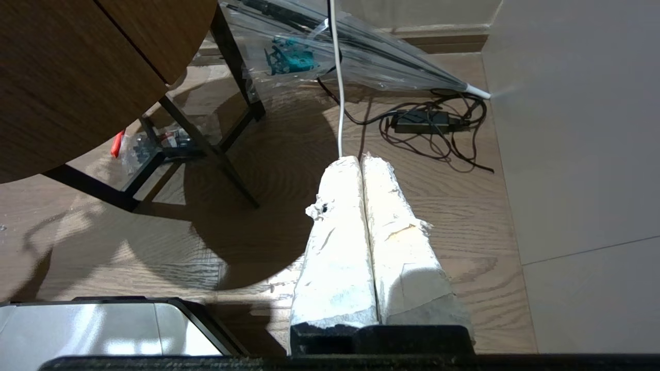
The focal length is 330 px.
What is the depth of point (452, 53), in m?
0.77
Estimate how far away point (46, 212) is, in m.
0.73
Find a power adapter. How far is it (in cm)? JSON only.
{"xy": [411, 122], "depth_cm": 71.6}
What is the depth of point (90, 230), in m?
0.71
